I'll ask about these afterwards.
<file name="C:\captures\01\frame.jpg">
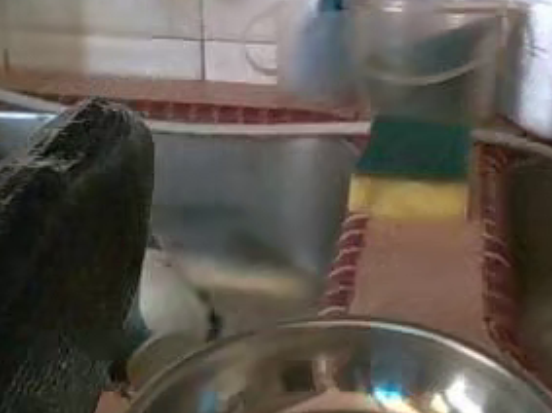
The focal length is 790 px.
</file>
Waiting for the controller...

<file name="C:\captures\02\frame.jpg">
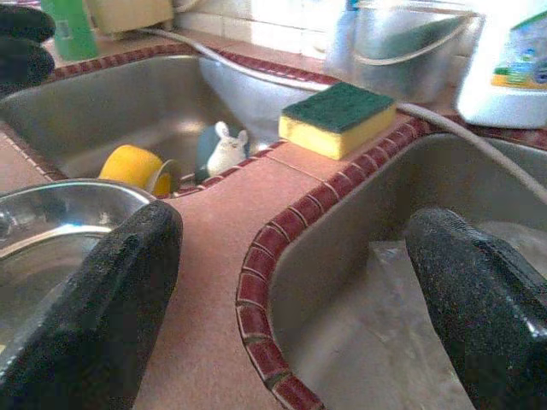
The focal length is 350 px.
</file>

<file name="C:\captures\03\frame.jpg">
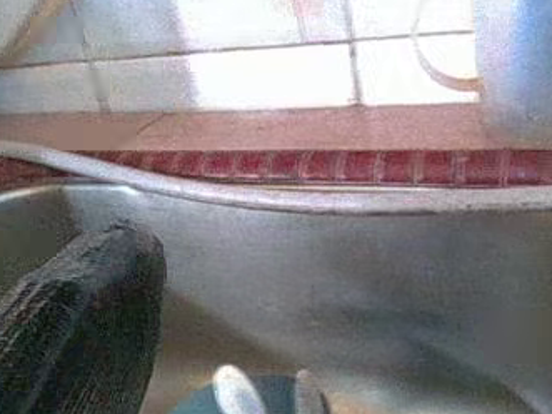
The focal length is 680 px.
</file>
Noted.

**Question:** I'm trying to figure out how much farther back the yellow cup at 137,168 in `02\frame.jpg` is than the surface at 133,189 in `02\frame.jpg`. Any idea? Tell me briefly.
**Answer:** Approximately 202 mm.

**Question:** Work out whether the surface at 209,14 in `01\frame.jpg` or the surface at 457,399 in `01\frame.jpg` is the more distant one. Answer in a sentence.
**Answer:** The surface at 209,14 in `01\frame.jpg` is further away.

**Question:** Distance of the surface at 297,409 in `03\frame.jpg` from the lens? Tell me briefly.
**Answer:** 286 mm.

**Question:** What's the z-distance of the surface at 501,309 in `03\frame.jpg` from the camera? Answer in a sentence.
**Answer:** The surface at 501,309 in `03\frame.jpg` sits about 290 mm away.

